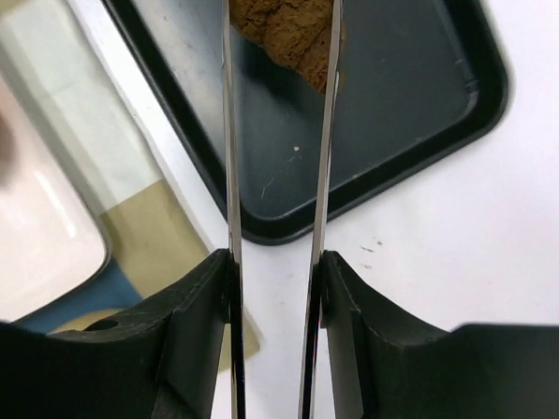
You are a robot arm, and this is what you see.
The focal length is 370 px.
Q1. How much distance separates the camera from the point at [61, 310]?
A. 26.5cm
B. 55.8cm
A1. A

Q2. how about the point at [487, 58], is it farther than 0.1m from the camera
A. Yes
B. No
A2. A

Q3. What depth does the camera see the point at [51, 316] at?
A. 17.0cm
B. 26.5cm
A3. B

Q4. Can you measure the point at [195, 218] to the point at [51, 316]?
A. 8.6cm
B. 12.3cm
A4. B

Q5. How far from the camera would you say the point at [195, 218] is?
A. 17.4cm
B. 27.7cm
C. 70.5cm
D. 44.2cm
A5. B

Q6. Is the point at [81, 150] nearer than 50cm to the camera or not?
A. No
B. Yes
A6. B

